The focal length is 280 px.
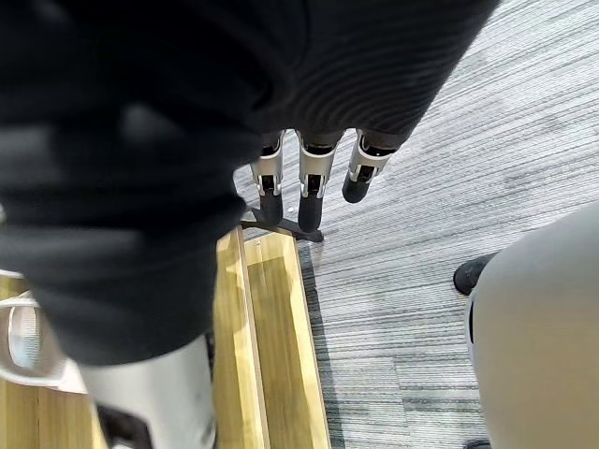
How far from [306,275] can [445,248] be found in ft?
0.978

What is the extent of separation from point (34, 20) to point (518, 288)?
0.698 ft

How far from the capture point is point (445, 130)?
0.541 m

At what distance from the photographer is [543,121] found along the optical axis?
0.466m

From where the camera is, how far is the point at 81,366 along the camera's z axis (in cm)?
5.1

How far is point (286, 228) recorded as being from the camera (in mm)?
544

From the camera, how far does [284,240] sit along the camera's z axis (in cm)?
58.2

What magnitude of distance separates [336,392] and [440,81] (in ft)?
2.127

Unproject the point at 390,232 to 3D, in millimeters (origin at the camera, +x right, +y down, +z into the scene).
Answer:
(199, -9, 573)

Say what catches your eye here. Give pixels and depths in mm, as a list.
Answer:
- floor [448, 188]: 528 mm

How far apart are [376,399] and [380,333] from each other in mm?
129

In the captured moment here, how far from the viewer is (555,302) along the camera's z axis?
136 millimetres

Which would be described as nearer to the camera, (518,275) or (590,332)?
(590,332)

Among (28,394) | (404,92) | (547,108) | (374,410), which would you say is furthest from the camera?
(374,410)

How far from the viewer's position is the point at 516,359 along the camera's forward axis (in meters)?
0.152

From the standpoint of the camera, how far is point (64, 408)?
0.319 meters

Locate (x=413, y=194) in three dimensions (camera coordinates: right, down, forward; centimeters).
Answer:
(23.8, -8.5, 55.9)

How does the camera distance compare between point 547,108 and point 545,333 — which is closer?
point 545,333
